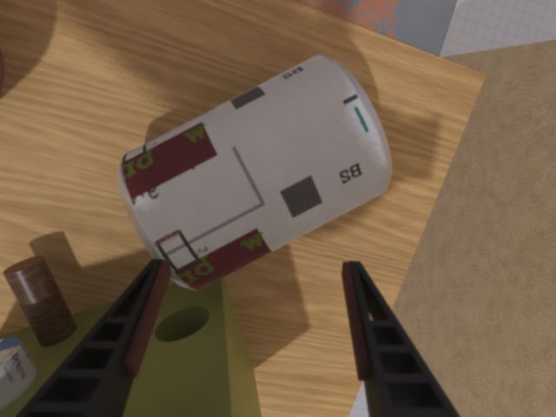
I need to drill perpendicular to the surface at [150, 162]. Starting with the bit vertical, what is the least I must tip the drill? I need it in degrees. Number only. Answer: 56
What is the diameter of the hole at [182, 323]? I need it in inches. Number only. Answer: 1
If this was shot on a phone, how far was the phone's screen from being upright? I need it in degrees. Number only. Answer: 71
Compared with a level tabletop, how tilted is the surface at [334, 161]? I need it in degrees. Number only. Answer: 1
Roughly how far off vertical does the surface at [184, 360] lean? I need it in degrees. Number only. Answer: 0
